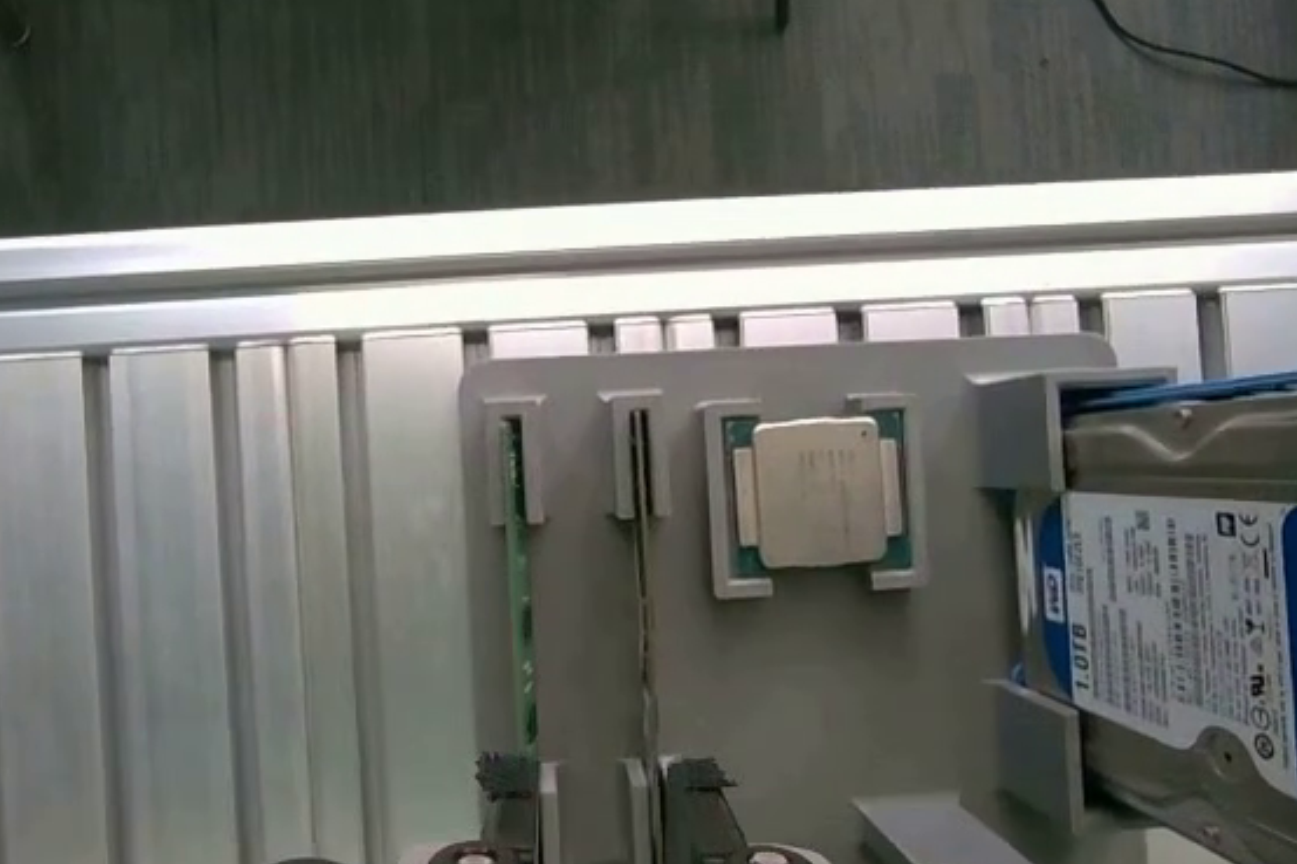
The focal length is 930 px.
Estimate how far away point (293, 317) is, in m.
0.290
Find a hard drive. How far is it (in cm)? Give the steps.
Location: (1164, 570)
Endpoints: (1163, 389), (1163, 823)
Apparent size = 823 - 389 = 434 px
True size: about 10.5 cm
Distance from the camera = focal length * true size / apparent size = 930 * 10.5 / 434 = 22.5 cm
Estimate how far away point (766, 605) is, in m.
0.283
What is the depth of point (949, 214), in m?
0.298
